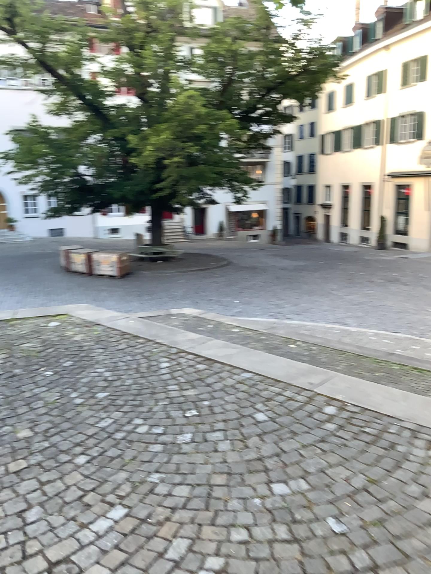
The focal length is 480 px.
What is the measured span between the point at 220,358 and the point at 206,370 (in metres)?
0.18

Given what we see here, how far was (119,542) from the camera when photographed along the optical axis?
1.73 m

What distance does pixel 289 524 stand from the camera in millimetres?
1789

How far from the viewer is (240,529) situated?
1777 mm

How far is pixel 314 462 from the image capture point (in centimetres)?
220

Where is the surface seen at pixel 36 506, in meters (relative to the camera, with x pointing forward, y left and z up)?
(1.97, 0.74, -0.93)

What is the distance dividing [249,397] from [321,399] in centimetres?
43

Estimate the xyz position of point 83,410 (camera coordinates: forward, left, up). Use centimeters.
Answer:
(280, 77, -76)

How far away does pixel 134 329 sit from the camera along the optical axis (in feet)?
13.9

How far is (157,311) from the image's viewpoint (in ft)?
16.1

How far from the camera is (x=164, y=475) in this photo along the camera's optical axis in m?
2.14

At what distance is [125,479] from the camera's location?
212cm

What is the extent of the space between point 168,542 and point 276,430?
930 millimetres

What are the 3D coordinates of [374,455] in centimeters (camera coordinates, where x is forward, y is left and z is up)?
(224, -75, -82)

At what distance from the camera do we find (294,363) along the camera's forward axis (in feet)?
11.1

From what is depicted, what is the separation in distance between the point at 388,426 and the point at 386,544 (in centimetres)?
91

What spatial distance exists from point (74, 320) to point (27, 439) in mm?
2206

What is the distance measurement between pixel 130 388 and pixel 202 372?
506 mm
